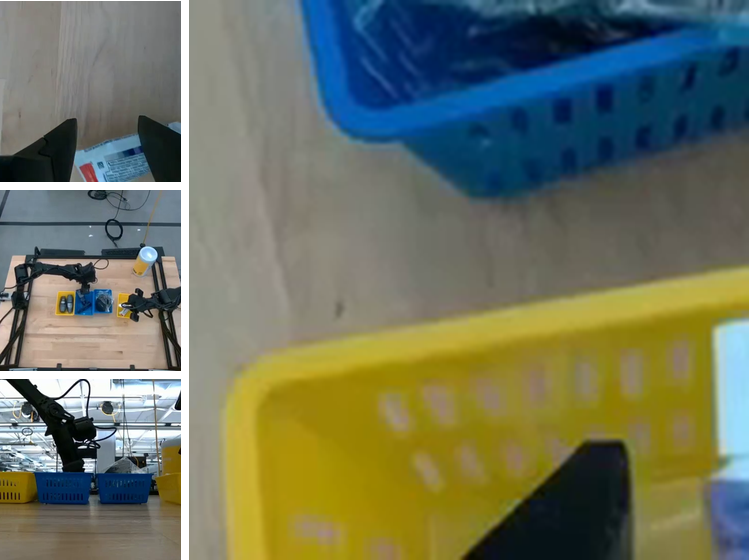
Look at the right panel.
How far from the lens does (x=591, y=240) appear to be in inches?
8.97

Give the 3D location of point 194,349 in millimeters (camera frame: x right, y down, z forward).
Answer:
(-50, 13, 232)

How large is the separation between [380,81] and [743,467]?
0.081 meters

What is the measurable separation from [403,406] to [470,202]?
69 millimetres

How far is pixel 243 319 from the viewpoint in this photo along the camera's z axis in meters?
0.233

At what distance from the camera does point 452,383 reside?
6.73 inches

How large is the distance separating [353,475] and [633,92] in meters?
0.072

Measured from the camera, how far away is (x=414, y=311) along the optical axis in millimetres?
228

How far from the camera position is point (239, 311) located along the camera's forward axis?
0.234 meters

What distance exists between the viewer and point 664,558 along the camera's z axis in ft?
0.669

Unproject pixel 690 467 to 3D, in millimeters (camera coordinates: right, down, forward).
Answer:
(38, 32, 204)

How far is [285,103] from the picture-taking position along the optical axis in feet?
0.813

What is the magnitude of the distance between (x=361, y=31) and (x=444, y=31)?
1.3cm

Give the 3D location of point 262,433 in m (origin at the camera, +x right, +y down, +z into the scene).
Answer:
(-0.027, 0.020, 0.164)

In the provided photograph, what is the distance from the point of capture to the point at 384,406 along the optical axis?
0.174 metres

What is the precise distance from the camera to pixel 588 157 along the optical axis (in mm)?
219
